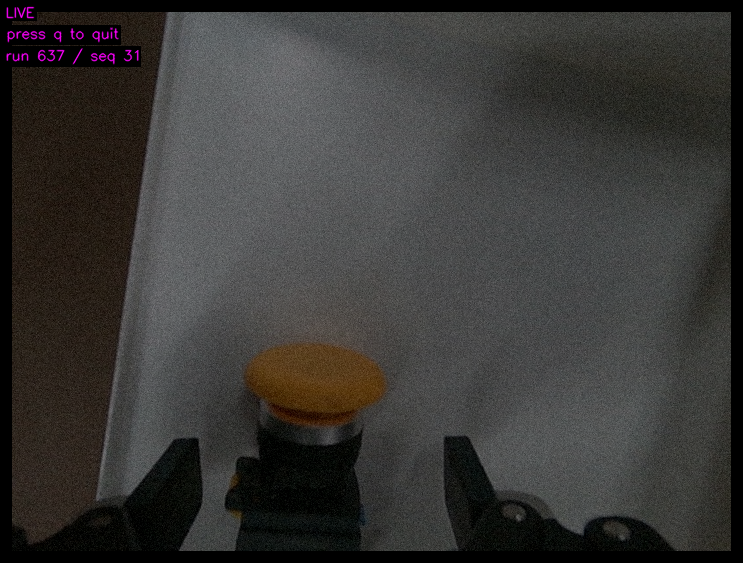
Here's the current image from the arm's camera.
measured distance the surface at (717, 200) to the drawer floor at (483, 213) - 7.7 cm.
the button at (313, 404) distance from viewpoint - 12.6 cm.
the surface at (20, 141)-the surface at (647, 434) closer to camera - The surface at (647, 434).
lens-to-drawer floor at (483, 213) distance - 15.6 cm.
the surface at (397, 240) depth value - 15.4 cm.
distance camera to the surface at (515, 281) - 16.1 cm.
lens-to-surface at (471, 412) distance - 16.6 cm.
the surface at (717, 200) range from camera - 16.4 cm.
